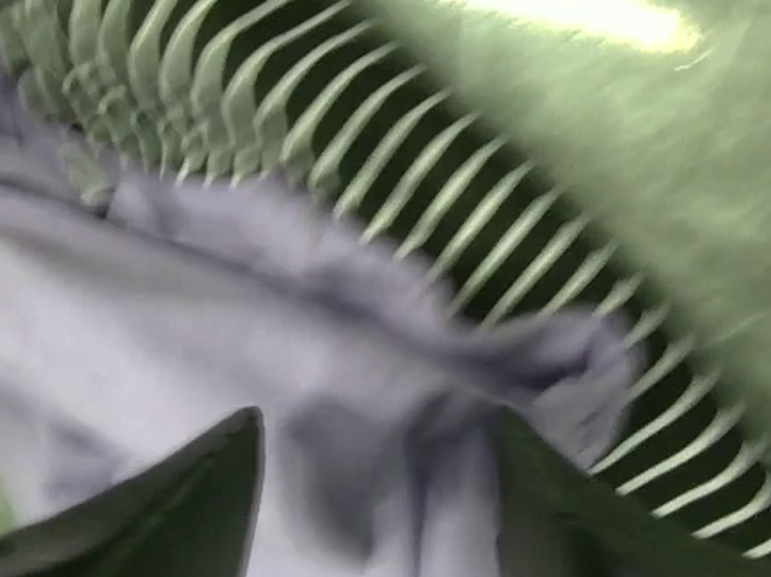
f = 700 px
[request] How far to go forward till I'm level with the striped cloth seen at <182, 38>?
a) 11.9in
b) 3.9in
c) 6.9in
[reply] b
[request] Left or right of the gripper: the striped cloth?
a) left
b) right
[reply] a
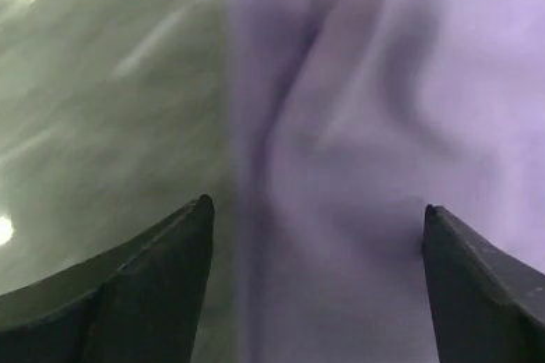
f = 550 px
[request] How far to go forward till I'm level with the cloth seen at <541, 55>?
a) 3.7in
b) 2.0in
[reply] b
[request] Left or right of the gripper: the cloth seen at <541, 55>?
a) left
b) right
[reply] b
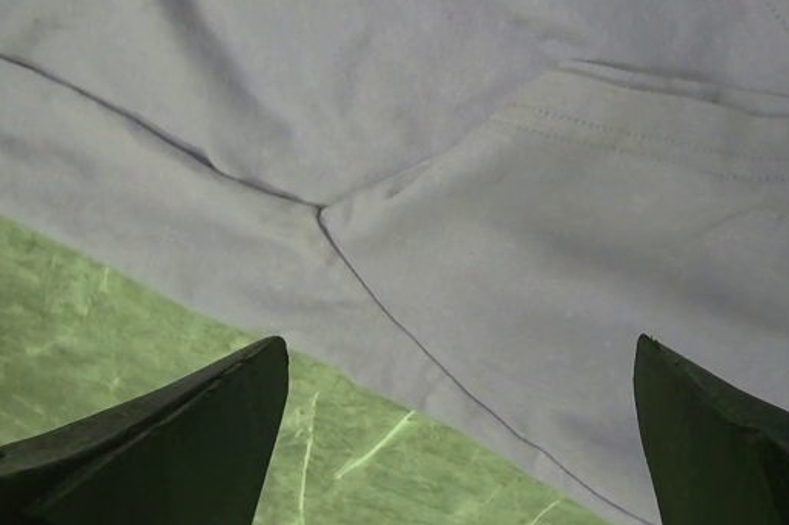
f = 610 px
[request] How far to go forward till I'm level with the cloth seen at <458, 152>?
a) 10.7in
b) 3.7in
c) 7.5in
d) 5.3in
[reply] b
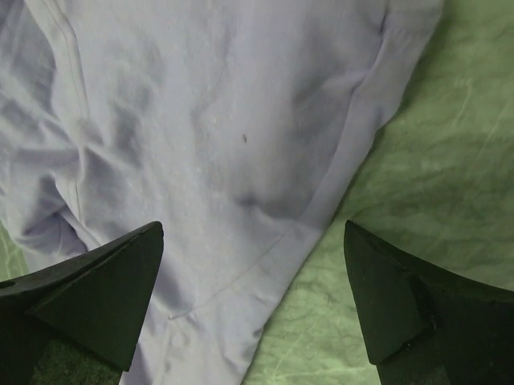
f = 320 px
[request] How far to go forward till I'm level with the cloth seen at <222, 120>?
a) 3.1in
b) 0.9in
c) 1.7in
d) 5.6in
[reply] c
